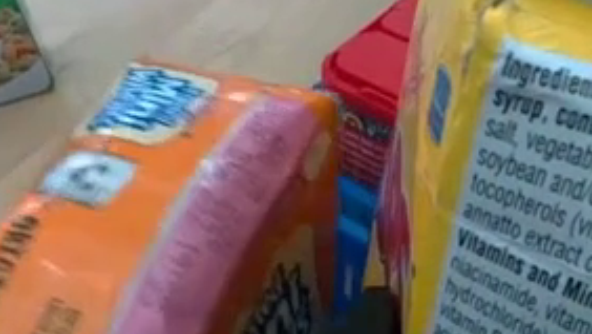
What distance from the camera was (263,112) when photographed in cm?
12.0

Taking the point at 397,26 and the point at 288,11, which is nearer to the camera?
the point at 397,26

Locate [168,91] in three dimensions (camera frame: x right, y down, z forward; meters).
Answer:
(-0.022, -0.013, 0.124)

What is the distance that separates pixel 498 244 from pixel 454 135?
12 millimetres

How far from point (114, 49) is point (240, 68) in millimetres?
67

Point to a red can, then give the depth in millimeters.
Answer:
[364,91], 193 millimeters

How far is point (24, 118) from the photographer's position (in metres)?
0.33

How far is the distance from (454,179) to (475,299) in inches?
0.52

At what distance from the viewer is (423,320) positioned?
7.8cm

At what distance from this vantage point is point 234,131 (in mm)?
116

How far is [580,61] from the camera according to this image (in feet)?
0.19

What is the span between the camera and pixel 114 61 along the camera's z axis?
352 mm

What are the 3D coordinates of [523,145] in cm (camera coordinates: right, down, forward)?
(2.2, -0.2, 6.3)

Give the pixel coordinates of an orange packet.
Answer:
(124, 280)

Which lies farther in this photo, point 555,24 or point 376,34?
point 376,34

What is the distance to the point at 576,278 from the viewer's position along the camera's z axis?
6.3 cm

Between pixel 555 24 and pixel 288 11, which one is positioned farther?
pixel 288 11

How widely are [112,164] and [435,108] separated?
0.06 metres

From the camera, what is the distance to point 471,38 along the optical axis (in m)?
0.07
